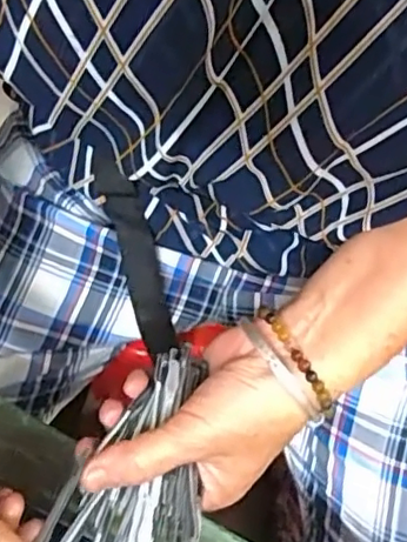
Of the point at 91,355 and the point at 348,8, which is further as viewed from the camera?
the point at 91,355

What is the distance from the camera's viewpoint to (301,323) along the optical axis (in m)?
0.324

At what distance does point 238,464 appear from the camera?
1.068 feet

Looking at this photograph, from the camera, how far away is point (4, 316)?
494 millimetres

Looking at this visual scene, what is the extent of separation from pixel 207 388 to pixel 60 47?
172 millimetres

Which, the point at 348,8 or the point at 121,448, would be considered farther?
the point at 121,448

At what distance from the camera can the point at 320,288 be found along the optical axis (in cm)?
33.0

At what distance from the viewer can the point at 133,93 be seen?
298 millimetres

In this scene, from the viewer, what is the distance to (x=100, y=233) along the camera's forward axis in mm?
467

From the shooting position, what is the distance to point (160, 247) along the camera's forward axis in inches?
17.97

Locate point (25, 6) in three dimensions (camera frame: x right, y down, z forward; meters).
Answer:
(-0.077, -0.114, 0.273)

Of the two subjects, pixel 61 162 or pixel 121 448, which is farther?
pixel 61 162

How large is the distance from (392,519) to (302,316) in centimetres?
24.0

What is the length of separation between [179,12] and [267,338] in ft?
0.513

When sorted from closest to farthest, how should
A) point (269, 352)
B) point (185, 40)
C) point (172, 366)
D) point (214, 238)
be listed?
point (185, 40)
point (269, 352)
point (172, 366)
point (214, 238)

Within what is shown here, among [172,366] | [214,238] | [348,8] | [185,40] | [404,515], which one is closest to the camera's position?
[348,8]

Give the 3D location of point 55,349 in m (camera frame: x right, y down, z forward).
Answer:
(-0.109, 0.057, 0.500)

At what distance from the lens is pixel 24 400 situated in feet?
1.723

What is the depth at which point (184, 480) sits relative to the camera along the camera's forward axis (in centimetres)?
32.9

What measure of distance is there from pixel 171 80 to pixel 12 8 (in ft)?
0.249

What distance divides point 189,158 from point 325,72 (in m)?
0.107

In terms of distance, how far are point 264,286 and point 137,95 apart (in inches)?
7.67

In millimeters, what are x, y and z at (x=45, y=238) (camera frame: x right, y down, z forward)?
(-115, -25, 483)
